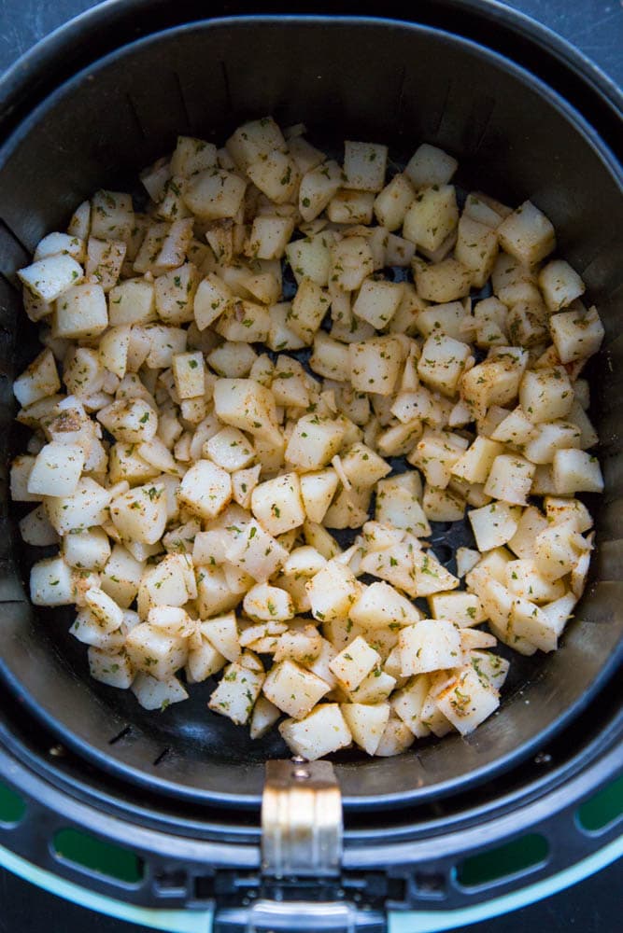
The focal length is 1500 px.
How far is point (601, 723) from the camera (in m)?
0.431
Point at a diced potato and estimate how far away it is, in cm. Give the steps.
Position in the image: (294, 689)
Endpoints: (266, 677), (320, 699)
Apparent size = √((320 - 266)² + (699 - 677)²) = 58 px
Physical size ≈ 1.8 cm
Depth = focal length · physical size / apparent size = 1500 · 1.8 / 58 = 46.6 cm
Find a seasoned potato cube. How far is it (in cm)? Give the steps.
Position in the image: (317, 732)
Endpoints: (285, 741), (346, 725)
Apparent size = √((346 - 285)² + (741 - 725)²) = 63 px
Physical size ≈ 1.9 cm
Depth = focal length · physical size / apparent size = 1500 · 1.9 / 63 = 45.2 cm
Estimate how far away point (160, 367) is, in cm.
48.4
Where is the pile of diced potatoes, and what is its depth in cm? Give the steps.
Position in the image: (305, 444)
Endpoints: (184, 136), (422, 738)
Apparent size = √((422 - 184)² + (738 - 136)²) = 647 px
Physical size ≈ 20.7 cm
Depth = focal length · physical size / apparent size = 1500 · 20.7 / 647 = 48.0 cm
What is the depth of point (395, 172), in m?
0.493
